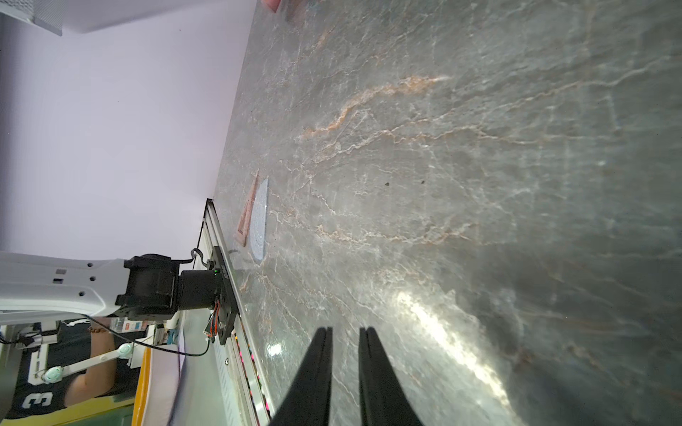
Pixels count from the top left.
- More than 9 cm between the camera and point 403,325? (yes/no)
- Yes
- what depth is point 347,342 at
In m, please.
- 0.17 m
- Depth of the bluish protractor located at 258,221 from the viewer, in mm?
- 342 mm
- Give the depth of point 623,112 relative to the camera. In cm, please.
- 8 cm
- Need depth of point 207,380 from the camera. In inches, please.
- 17 in
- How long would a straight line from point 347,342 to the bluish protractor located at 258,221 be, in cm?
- 22 cm
